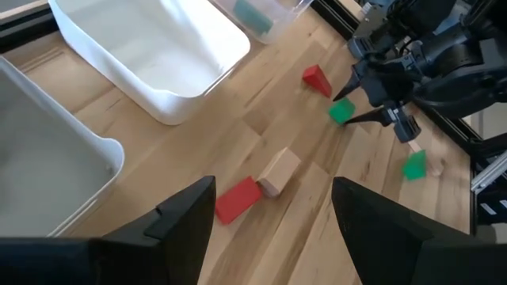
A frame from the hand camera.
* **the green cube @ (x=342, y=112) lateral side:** Right.
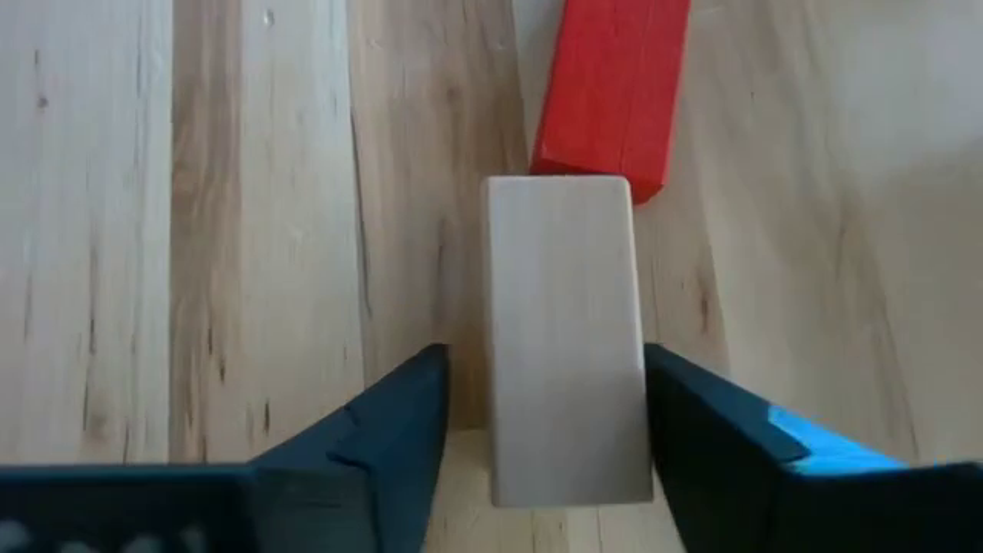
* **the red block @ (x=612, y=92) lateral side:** Right.
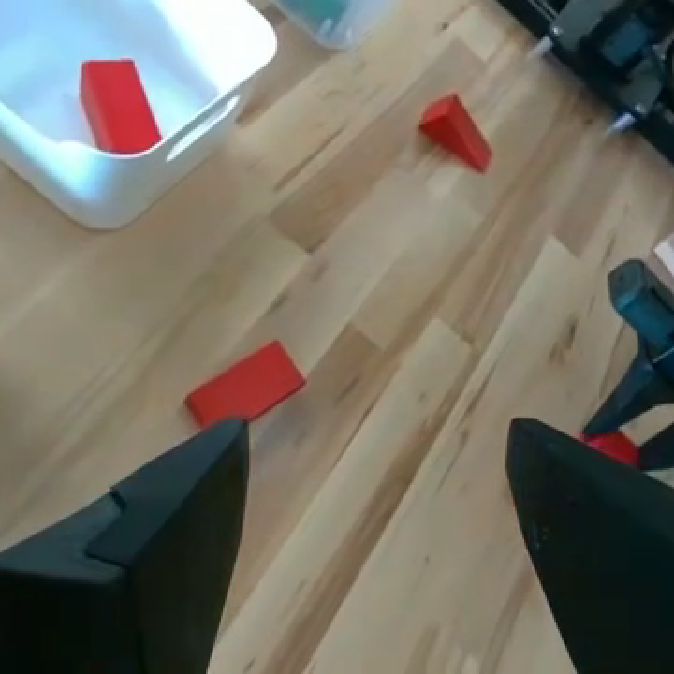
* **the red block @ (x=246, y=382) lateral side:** Left.
